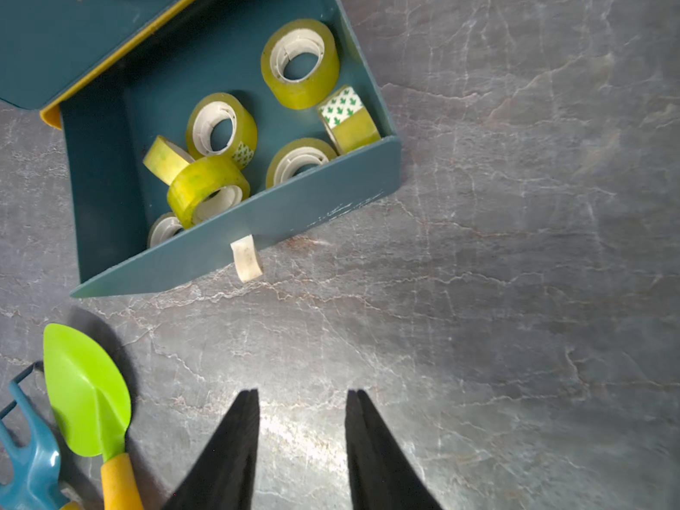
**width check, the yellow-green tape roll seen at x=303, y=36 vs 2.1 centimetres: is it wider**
yes

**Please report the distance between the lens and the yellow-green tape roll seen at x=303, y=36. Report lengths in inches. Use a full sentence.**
The z-distance from the camera to the yellow-green tape roll seen at x=303, y=36 is 7.3 inches.

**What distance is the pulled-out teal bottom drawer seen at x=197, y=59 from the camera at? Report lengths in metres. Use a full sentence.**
The depth of the pulled-out teal bottom drawer seen at x=197, y=59 is 0.234 metres.

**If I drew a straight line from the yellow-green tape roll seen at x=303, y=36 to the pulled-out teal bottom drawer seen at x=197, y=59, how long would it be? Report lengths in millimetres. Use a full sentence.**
The real-world distance between the yellow-green tape roll seen at x=303, y=36 and the pulled-out teal bottom drawer seen at x=197, y=59 is approximately 98 millimetres.

